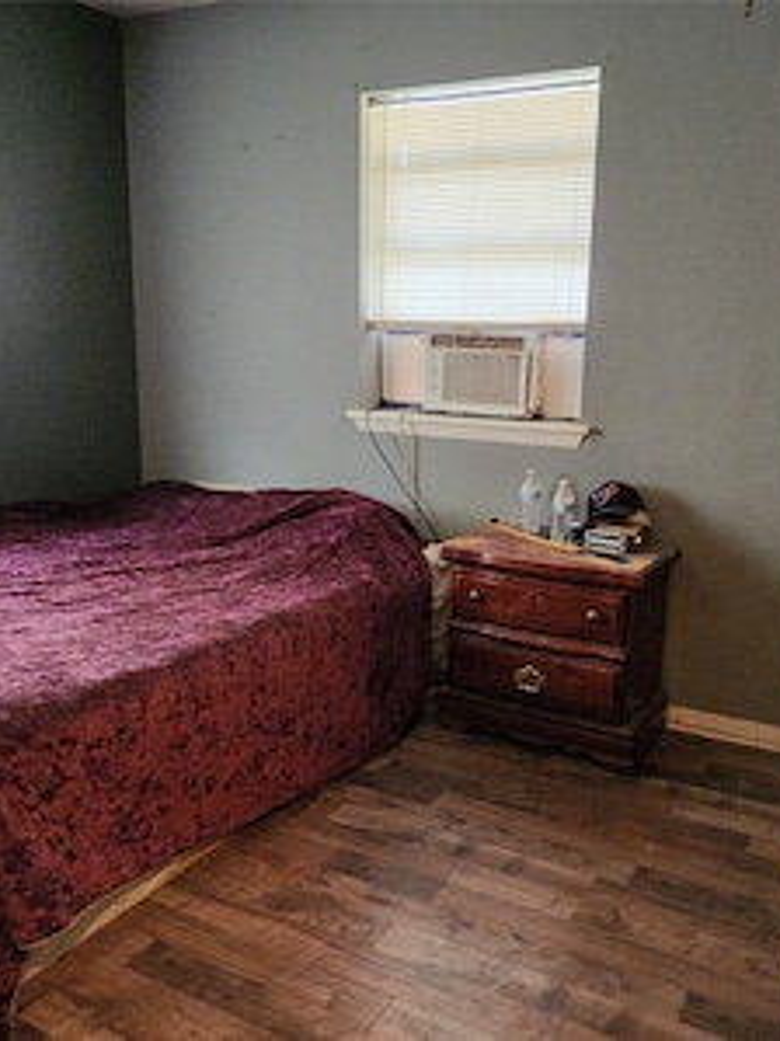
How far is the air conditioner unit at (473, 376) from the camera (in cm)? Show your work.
Edge pixels: (424, 376), (535, 376)
Actual size ~ 36.2 cm
Size in the image = 535 - 424 = 111 px
Focal length ~ 920 px
Depth = focal length * actual size / size in the image = 920 * 36.2 / 111 = 300.0 cm
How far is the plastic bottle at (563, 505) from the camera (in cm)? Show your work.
Edge pixels: (565, 474), (563, 545)
Actual size ~ 21.5 cm
Size in the image = sqrt((565 - 563)**2 + (545 - 474)**2) = 71 px
Depth = focal length * actual size / size in the image = 920 * 21.5 / 71 = 278.6 cm
